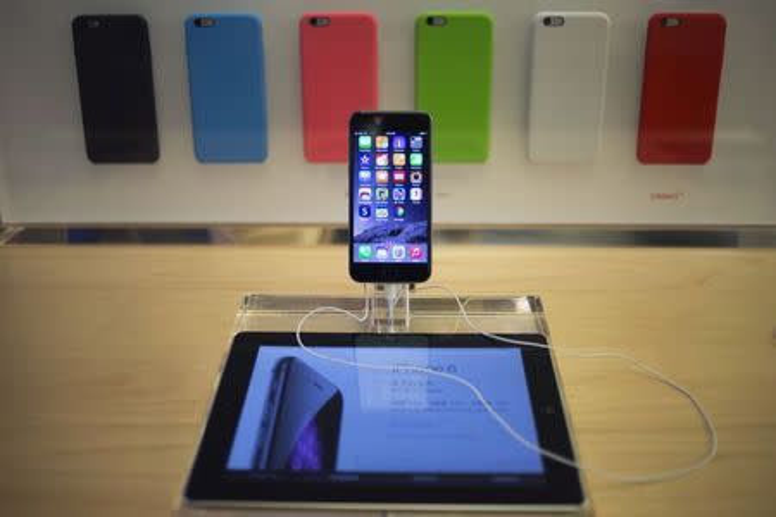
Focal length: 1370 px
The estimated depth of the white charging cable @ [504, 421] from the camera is 99.9 cm.
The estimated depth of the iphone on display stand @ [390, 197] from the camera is 110.6 cm.
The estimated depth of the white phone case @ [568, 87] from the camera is 124.1 cm.
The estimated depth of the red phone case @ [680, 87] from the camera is 123.5 cm.
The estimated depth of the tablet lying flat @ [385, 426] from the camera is 99.7 cm.
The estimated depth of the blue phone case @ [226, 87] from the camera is 124.8 cm.
